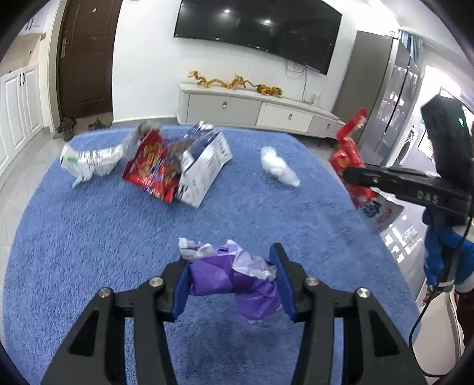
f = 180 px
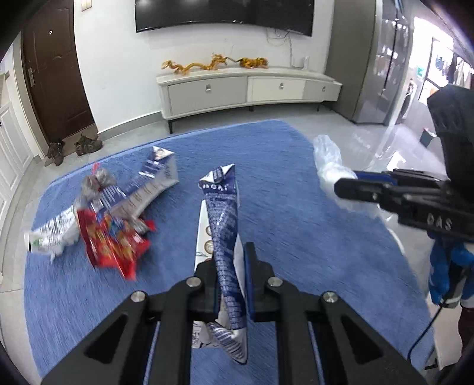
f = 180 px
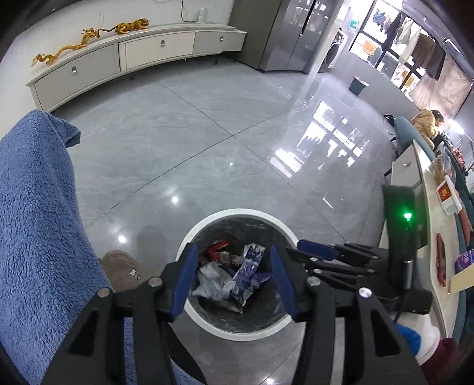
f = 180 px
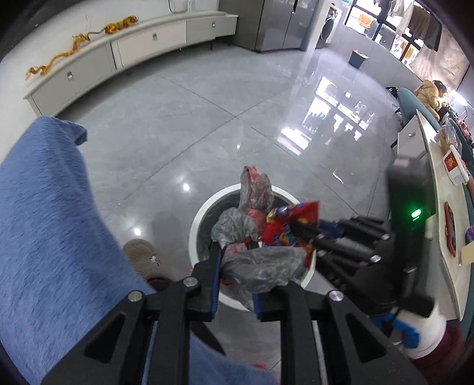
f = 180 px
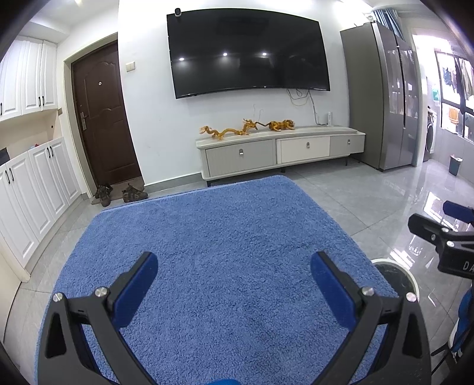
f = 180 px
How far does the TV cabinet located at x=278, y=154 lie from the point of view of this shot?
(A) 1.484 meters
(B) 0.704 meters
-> A
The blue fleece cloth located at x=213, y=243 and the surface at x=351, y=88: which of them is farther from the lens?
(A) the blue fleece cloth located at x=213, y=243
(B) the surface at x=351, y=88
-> B
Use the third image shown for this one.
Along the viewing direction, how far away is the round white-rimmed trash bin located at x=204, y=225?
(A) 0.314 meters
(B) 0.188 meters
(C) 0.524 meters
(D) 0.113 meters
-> A
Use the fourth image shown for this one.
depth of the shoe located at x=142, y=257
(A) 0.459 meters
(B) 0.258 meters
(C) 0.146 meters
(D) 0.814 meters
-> A
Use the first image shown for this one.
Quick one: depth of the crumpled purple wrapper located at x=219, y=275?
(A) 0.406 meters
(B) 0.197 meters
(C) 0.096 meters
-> C
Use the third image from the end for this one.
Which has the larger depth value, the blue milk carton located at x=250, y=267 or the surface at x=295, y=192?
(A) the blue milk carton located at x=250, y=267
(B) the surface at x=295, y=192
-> B
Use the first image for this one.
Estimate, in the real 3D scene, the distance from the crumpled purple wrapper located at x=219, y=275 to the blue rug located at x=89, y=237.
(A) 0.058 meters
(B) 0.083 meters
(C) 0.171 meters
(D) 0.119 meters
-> C
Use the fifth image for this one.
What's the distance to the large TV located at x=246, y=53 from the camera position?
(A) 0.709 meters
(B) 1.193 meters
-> B
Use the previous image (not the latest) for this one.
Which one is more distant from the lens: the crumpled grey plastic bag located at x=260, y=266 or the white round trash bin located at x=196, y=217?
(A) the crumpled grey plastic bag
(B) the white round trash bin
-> B
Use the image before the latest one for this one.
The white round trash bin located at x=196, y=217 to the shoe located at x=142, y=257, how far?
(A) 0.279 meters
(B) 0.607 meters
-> A
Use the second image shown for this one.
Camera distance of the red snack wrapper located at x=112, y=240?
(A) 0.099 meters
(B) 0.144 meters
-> B
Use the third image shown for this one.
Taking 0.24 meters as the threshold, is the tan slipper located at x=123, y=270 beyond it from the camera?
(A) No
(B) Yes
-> B
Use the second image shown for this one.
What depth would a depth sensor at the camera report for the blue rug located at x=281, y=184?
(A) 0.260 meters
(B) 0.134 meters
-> A
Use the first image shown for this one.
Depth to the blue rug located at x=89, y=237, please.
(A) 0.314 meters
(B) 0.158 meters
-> B
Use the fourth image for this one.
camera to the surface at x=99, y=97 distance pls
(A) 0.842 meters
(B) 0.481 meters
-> A
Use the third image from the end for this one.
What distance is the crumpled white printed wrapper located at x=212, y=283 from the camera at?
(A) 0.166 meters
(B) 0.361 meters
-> B
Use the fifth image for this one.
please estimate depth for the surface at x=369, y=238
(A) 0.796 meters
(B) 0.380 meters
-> A
